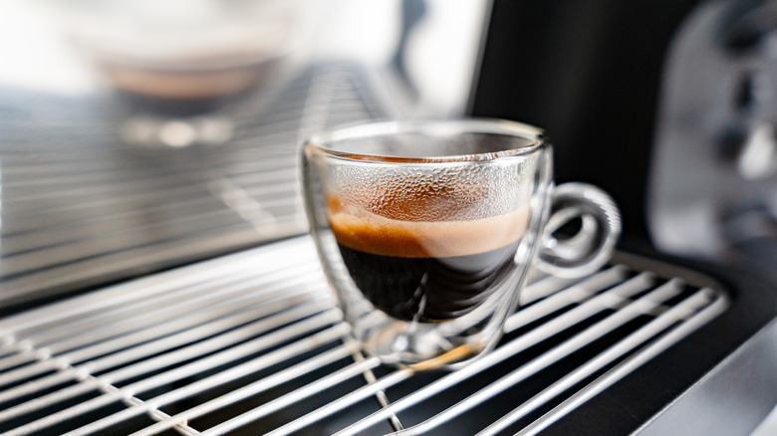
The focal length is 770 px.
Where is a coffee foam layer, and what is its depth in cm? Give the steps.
Location: (423, 234)
Opposite edges: (332, 230), (521, 236)
Apparent size = √((521 - 332)² + (236 - 230)²) = 189 px
Physical size ≈ 4.7 cm
Depth = focal length · physical size / apparent size = 770 · 4.7 / 189 = 19.1 cm
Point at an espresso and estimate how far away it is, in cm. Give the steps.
Location: (425, 260)
Opposite edges: (342, 254), (511, 264)
Apparent size = √((511 - 342)² + (264 - 254)²) = 169 px
Physical size ≈ 4.3 cm
Depth = focal length · physical size / apparent size = 770 · 4.3 / 169 = 19.6 cm
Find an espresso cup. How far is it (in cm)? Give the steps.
Location: (442, 230)
Opposite edges: (314, 236), (619, 224)
Apparent size = √((619 - 314)² + (236 - 224)²) = 305 px
Physical size ≈ 8.0 cm
Depth = focal length · physical size / apparent size = 770 · 8.0 / 305 = 20.2 cm
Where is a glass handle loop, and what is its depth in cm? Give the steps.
Location: (586, 234)
Opposite edges: (562, 276), (596, 187)
Apparent size = √((596 - 562)² + (276 - 187)²) = 95 px
Physical size ≈ 2.8 cm
Depth = focal length · physical size / apparent size = 770 · 2.8 / 95 = 22.7 cm
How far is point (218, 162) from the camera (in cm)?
25.0
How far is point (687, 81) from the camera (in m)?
0.256
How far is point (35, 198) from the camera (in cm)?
21.5
